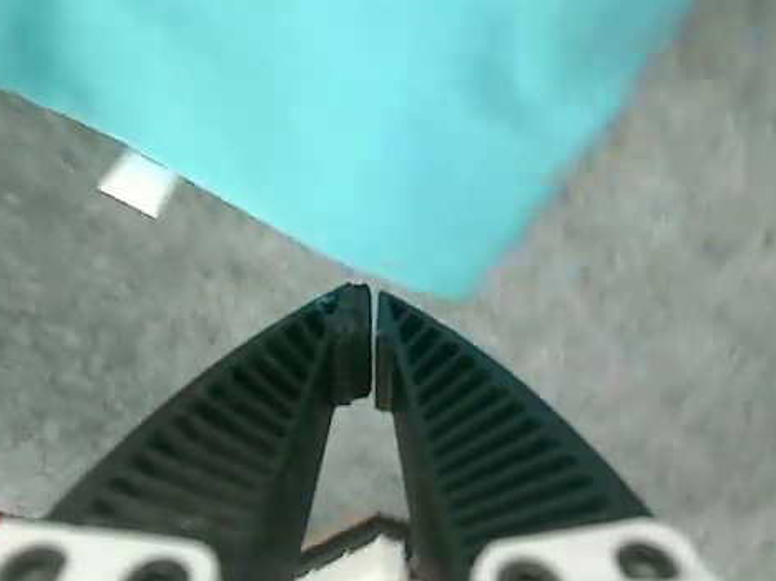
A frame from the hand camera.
### To grasp the white tag, what opening width is needed? Tell me briefly.
Close to 0.7 inches.

### Depth reading at the teal shirt? Tell me briefly.
It's 7.6 inches away.

### If I'm looking through this camera, how far away is the white tag? Tell me briefly.
I'd say 8.4 inches.

